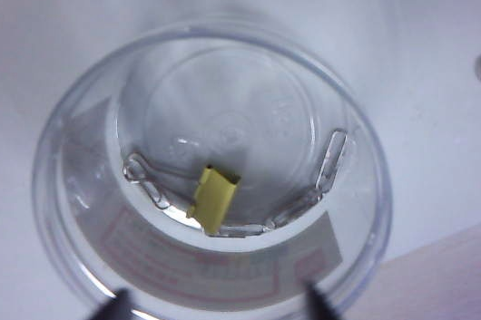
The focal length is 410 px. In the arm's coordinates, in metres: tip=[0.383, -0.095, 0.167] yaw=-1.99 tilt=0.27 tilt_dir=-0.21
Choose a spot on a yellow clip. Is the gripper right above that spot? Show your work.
Yellow clip: at (216, 189)
Where the gripper would land: (248, 172)
Error right in the picture ≈ -0.012 m
Error up in the picture ≈ -0.005 m
Picture right, in the arm's axes = (cos(yaw), sin(yaw)) = (cos(-1.99), sin(-1.99)) = (-0.407, -0.913)
Picture up, in the arm's axes = (-sin(yaw), cos(yaw)) = (0.913, -0.407)
Move = error right × picture right + error up × picture up = -0.012 × (-0.407, -0.913) + (-0.005) × (0.913, -0.407) = (0.000, 0.013) m
New position = tip + move = (0.383, -0.095) + (0.000, 0.013) = (0.383, -0.082) m
Distance to move = √(0.000² + 0.013²) = 0.013 m
Lined up (within 0.02 m)? 0.013 < 0.02, so yes
